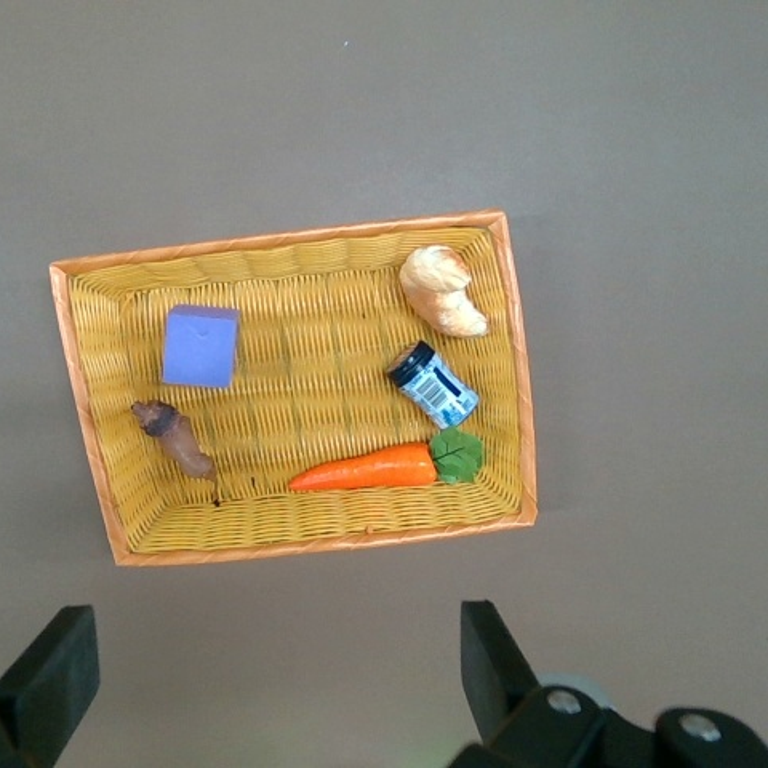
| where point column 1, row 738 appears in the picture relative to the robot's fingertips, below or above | below |
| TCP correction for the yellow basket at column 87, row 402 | left by 7.5 in, then up by 0.1 in |
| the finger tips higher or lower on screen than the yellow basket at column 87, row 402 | lower |
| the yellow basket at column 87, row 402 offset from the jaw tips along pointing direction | 15.1 in |
